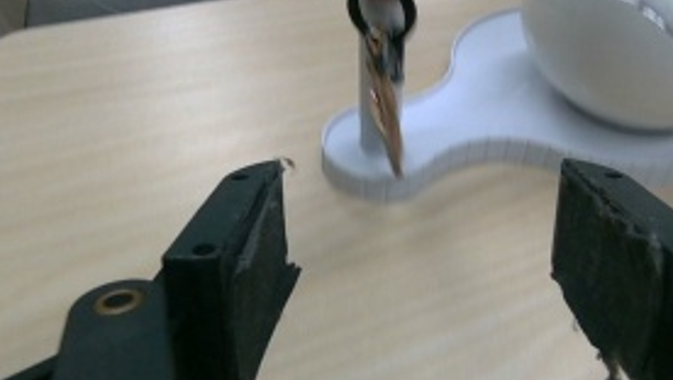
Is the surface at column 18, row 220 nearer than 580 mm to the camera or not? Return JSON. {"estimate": true}
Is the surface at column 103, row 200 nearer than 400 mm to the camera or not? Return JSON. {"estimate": true}
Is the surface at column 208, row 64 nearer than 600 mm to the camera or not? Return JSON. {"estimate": true}
